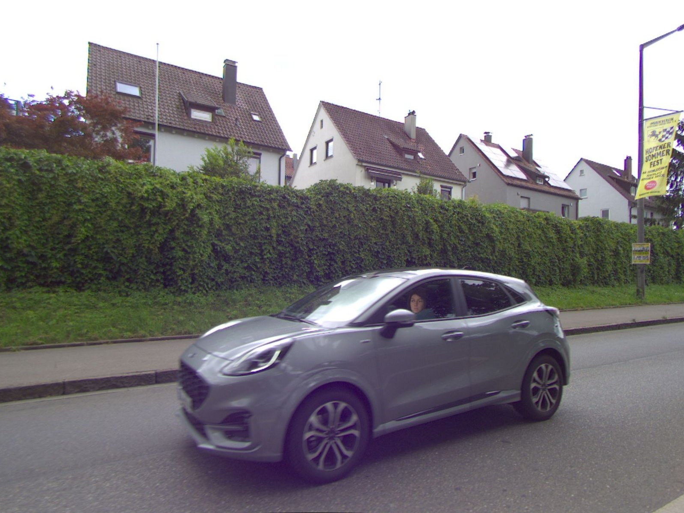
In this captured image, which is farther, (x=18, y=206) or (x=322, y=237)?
(x=322, y=237)

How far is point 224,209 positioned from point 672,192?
40036mm

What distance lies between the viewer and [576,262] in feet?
62.4

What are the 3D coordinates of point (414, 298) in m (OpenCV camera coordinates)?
(0.92, 0.52, 5.46)

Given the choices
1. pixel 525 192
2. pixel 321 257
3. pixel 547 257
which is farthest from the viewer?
pixel 525 192

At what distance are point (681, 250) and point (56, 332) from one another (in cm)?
3144

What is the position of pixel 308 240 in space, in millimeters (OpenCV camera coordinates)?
(-989, -463, 12299)

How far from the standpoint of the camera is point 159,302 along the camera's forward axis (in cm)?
925

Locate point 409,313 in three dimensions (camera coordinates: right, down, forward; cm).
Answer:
(57, 47, 362)

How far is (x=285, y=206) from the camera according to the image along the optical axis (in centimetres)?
1193

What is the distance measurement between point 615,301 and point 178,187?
56.2 feet

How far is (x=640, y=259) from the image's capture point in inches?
748

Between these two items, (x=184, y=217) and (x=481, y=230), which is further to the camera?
(x=481, y=230)

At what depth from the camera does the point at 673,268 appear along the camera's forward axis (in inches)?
971

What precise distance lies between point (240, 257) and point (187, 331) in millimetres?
3180

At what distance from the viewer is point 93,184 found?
929cm

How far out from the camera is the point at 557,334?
463 cm

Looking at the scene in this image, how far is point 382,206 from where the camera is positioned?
45.1 feet

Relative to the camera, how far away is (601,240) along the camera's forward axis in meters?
20.8

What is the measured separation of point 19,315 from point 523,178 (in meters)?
37.5

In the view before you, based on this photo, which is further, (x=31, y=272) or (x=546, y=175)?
(x=546, y=175)

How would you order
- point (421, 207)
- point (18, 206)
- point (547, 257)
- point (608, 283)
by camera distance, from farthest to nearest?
point (608, 283) → point (547, 257) → point (421, 207) → point (18, 206)

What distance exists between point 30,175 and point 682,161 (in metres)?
45.6
